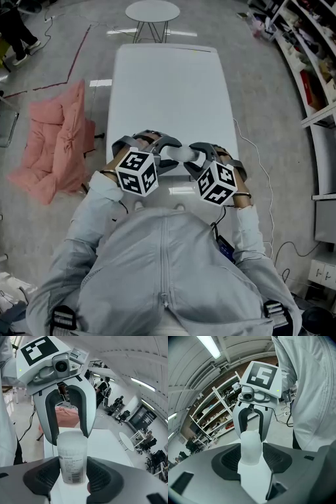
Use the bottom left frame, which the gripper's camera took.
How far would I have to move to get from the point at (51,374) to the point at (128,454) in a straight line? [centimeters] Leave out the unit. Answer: 333.6
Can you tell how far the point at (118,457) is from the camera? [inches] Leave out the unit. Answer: 21.0
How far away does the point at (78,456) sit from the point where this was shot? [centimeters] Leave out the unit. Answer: 8.1
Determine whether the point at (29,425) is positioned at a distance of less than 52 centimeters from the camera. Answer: No.
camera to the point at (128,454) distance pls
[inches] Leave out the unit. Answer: 89.7
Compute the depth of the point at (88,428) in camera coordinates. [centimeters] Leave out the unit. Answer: 10.8
